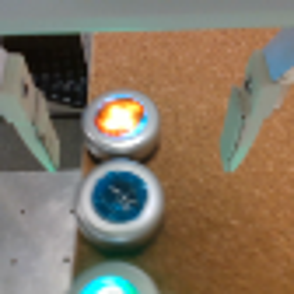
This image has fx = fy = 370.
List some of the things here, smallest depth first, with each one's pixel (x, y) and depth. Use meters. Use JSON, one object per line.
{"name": "round silver metal container", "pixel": [106, 278], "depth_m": 0.249}
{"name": "round silver metal container", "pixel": [96, 229], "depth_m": 0.262}
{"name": "round silver metal container", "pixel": [99, 145], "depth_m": 0.303}
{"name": "perforated metal plate", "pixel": [36, 208], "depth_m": 0.773}
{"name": "black keyboard", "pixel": [57, 64], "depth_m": 1.898}

